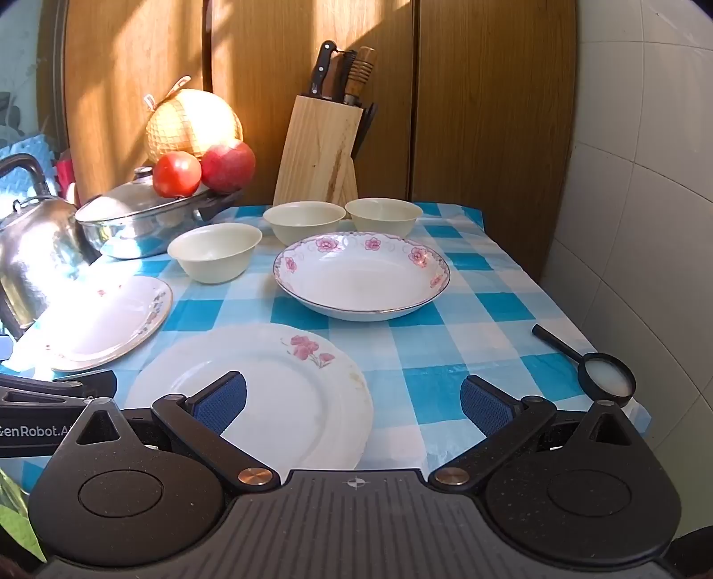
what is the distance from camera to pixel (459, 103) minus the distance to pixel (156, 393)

Approx. 32.3 centimeters.

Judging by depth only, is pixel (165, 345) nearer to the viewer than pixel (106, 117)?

Yes.

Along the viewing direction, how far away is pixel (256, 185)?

Approx. 60.0 centimeters.

